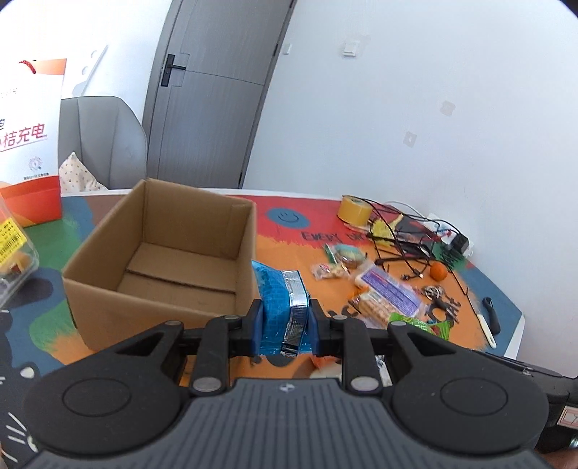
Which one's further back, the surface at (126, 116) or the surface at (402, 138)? the surface at (402, 138)
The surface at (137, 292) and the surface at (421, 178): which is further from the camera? the surface at (421, 178)
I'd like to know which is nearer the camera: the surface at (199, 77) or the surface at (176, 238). the surface at (176, 238)
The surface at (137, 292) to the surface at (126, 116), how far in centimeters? 77.6 centimetres
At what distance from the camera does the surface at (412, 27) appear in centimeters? 76.0 centimetres
